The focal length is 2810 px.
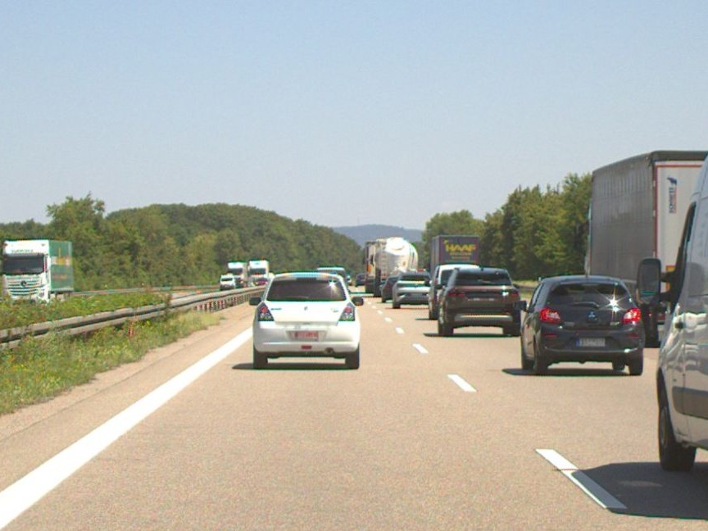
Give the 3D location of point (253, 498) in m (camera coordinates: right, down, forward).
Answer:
(-0.64, 1.47, 17.84)

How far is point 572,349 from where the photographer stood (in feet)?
133

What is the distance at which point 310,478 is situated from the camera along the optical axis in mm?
19609

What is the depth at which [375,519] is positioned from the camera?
16510 millimetres

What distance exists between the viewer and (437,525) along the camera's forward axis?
16241 mm

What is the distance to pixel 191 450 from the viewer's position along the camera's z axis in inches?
887

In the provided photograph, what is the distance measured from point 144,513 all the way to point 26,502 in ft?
3.39

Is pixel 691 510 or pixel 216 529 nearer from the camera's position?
pixel 216 529

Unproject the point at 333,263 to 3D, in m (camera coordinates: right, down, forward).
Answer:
(-0.30, -0.03, 42.49)

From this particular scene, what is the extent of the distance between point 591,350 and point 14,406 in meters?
13.8

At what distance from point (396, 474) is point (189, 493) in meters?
2.19

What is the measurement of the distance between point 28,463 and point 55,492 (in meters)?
2.50

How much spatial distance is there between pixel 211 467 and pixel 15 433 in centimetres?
488

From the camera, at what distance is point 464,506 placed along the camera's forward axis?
694 inches

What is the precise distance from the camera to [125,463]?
21.2 metres

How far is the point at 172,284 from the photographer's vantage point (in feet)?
236

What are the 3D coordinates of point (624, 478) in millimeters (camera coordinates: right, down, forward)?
(1887, 1477, 19623)

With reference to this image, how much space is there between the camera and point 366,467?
2056 centimetres

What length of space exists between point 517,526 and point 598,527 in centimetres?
47
